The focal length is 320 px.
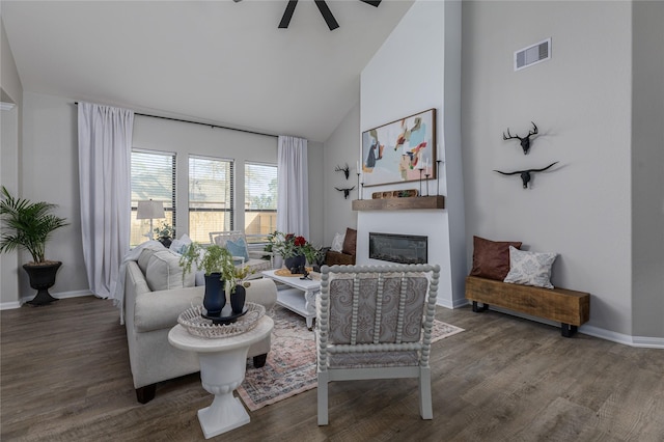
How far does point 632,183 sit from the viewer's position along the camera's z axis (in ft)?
9.34

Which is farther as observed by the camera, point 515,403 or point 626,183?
point 626,183

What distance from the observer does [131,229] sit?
485cm

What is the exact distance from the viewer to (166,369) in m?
2.00

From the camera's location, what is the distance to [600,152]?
3.04 metres

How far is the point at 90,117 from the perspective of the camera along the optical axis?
173 inches

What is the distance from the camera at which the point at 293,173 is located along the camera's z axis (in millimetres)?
6367

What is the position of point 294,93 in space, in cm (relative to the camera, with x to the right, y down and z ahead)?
(-64, -216, 536)

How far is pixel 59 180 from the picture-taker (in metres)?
4.32

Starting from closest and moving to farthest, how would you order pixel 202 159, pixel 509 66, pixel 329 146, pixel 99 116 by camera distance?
pixel 509 66
pixel 99 116
pixel 202 159
pixel 329 146

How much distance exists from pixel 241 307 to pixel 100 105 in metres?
4.42

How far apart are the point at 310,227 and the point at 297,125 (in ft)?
6.96

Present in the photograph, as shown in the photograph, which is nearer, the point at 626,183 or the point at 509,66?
the point at 626,183

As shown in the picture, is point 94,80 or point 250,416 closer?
point 250,416

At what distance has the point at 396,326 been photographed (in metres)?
1.75

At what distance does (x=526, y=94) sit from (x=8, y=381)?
17.5 feet

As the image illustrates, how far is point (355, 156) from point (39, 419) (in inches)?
211

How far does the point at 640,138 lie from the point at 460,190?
1742 millimetres

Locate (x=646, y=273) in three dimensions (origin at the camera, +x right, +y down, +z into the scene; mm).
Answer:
(2840, 472, 2842)

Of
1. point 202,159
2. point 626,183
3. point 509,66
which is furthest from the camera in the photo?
point 202,159

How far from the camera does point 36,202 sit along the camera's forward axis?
13.7ft

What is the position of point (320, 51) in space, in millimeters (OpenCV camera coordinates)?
(-178, -2532, 4703)

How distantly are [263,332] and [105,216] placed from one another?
4.02m
